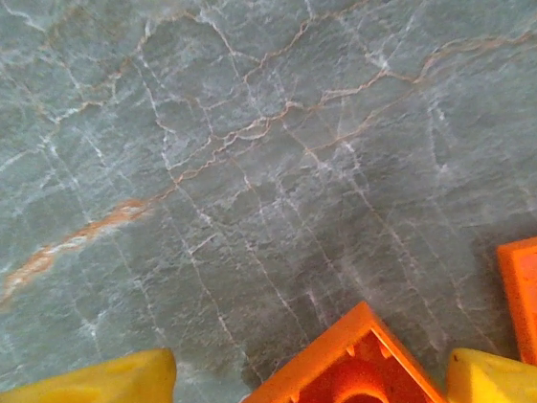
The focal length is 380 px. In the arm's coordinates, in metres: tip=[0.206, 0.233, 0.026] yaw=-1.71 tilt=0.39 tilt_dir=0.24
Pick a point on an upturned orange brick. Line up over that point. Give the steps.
Upturned orange brick: at (349, 402)
Spot straight below the gripper: (311, 367)
Gap right in the image: about 0.010 m
Gap up in the image: about -0.006 m
Image right, in the arm's axes = (cos(yaw), sin(yaw)) = (cos(-1.71), sin(-1.71)) = (-0.139, -0.990)
Image up, in the arm's axes = (-sin(yaw), cos(yaw)) = (0.990, -0.139)
Move = gap right * image right + gap up * image up = 0.010 * (-0.139, -0.990) + (-0.006) * (0.990, -0.139) = (-0.007, -0.009) m
Target = tip + move = (0.206, 0.233) + (-0.007, -0.009) = (0.199, 0.224) m
Distance to move = sqrt((-0.007)^2 + (-0.009)^2) = 0.011 m
Lined up to begin with (within 0.02 m)? 0.011 < 0.02, so yes
